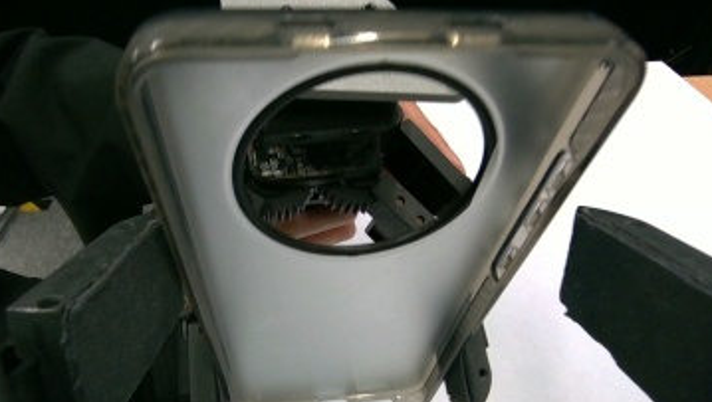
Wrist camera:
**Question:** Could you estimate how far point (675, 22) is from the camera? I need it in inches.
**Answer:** 49.0

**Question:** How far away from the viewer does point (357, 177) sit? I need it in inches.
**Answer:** 6.1

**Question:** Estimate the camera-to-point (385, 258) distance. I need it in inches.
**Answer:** 3.6

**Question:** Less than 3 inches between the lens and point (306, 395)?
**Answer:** No

